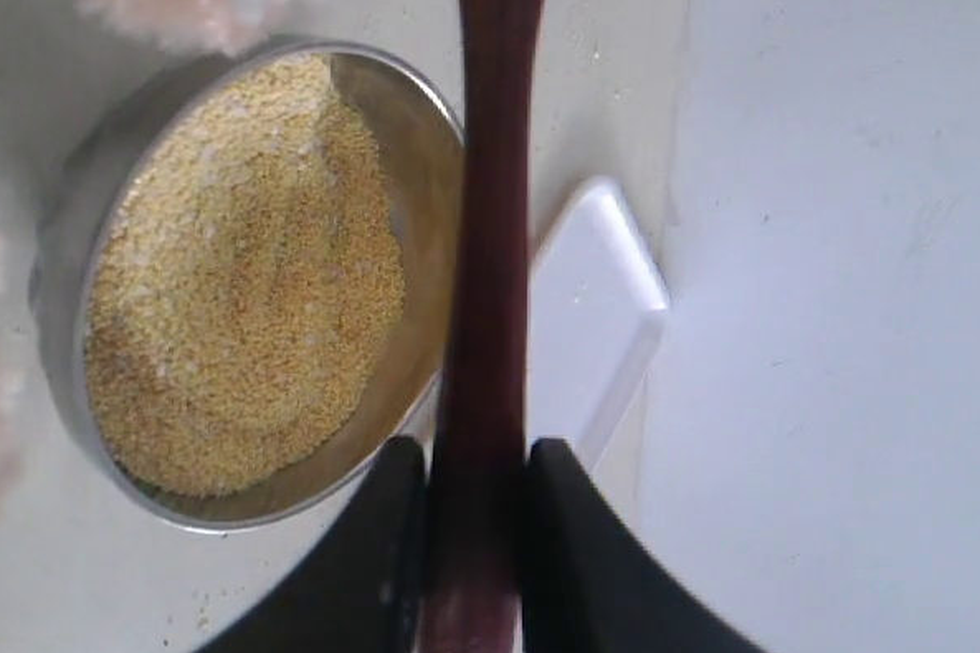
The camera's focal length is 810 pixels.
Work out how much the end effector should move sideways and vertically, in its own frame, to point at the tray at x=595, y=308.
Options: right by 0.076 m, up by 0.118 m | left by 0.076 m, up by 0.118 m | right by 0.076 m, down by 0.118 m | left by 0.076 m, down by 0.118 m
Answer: right by 0.076 m, down by 0.118 m
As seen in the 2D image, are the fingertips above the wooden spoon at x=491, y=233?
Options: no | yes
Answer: no
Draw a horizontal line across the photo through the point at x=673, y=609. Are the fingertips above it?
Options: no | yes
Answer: yes
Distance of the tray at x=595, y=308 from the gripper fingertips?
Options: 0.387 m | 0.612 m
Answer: 0.387 m
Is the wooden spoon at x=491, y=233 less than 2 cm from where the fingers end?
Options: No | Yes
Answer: No
